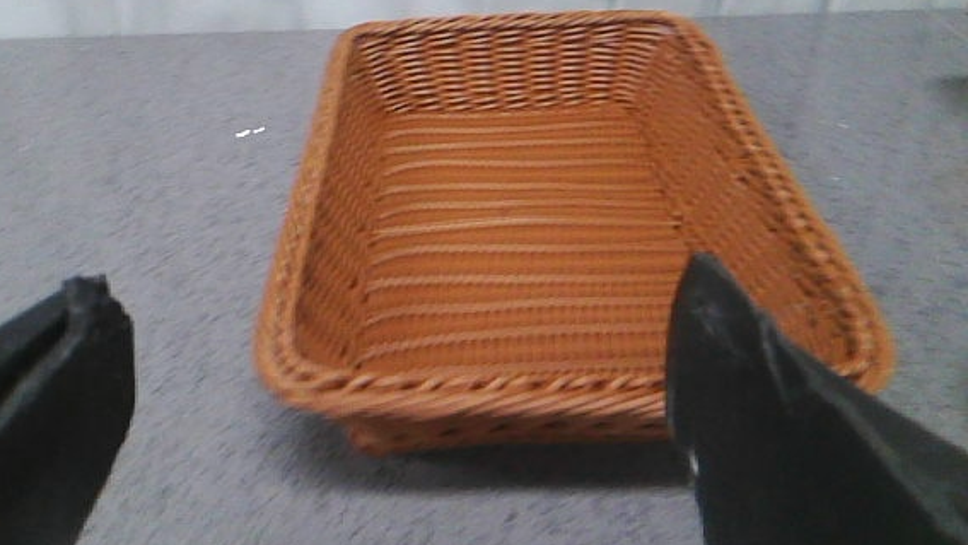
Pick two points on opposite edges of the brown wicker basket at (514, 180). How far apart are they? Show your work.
Actual span ≈ 24.0 cm
Edge pixels: (281, 241), (816, 214)
Apparent span = √((816 - 281)² + (241 - 214)²) = 536 px
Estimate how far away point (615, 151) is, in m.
0.532
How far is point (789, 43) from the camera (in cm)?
68.9
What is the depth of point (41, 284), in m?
0.455
